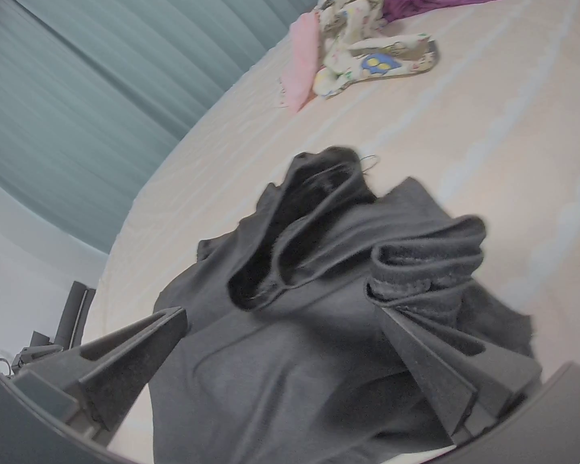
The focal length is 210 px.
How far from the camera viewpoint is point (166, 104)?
3.775 feet

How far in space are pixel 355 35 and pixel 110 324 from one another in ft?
2.553

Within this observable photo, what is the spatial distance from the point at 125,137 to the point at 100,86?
430mm

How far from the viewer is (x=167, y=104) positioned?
1.150 metres

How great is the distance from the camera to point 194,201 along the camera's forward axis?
15.06 inches

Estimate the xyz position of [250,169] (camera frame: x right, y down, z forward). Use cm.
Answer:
(-5.9, -9.3, 29.8)

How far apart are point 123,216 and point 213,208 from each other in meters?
2.030

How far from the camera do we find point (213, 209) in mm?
313

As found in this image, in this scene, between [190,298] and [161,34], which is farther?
[161,34]

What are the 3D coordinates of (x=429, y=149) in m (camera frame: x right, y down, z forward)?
(0.109, -0.060, 0.137)

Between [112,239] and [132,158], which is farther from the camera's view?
[112,239]

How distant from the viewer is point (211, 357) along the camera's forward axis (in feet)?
0.455

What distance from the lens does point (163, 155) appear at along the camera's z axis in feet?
4.615

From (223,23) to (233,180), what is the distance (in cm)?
138.6

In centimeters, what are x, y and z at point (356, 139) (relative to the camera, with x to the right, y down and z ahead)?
(6.7, -8.9, 18.8)

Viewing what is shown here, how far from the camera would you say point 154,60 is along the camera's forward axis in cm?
91.4

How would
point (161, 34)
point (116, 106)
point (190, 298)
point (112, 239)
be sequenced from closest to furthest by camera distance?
point (190, 298)
point (161, 34)
point (116, 106)
point (112, 239)

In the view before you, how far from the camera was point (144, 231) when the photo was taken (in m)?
0.563

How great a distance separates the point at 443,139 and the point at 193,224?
0.357 metres

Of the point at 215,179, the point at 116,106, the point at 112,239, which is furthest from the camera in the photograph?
the point at 112,239

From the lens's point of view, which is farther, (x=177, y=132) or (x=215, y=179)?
(x=177, y=132)

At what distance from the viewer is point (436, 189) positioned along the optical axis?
123 mm

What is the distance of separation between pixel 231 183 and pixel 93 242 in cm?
254.9
